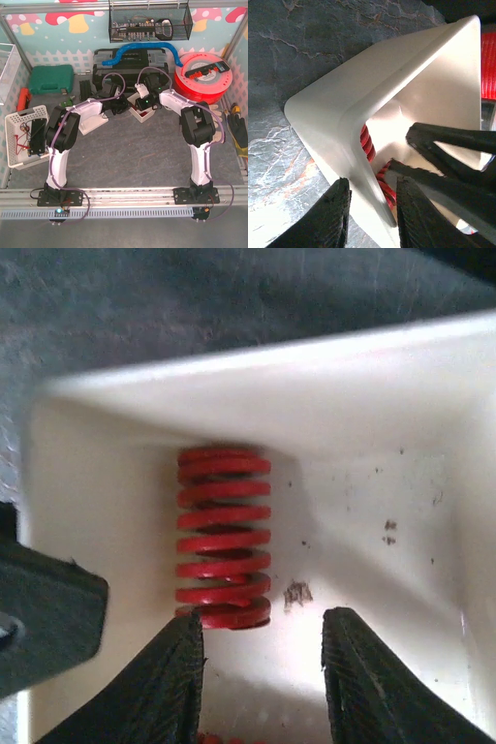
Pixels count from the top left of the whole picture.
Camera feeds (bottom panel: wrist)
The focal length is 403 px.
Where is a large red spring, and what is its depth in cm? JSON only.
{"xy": [223, 537], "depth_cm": 12.1}
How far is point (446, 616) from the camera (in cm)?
12.4
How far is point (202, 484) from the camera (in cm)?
12.8
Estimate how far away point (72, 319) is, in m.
0.167
